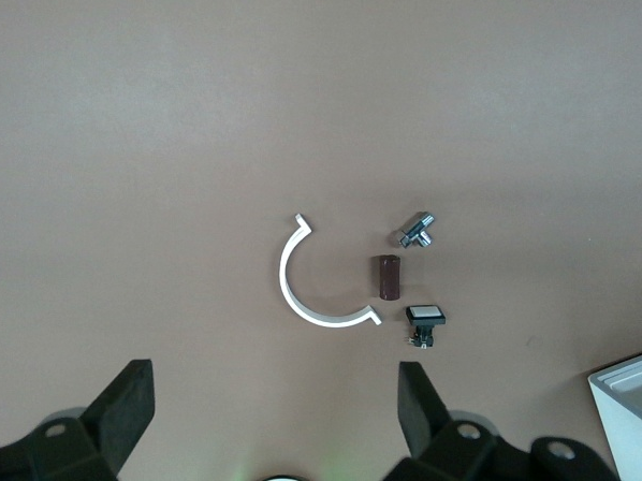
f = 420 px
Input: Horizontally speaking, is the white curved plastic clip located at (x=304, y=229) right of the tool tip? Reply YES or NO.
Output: YES
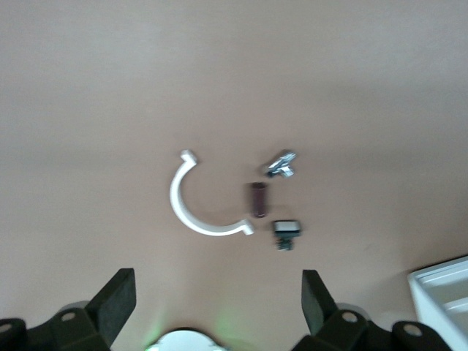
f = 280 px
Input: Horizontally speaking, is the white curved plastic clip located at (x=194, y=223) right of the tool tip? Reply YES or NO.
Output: NO
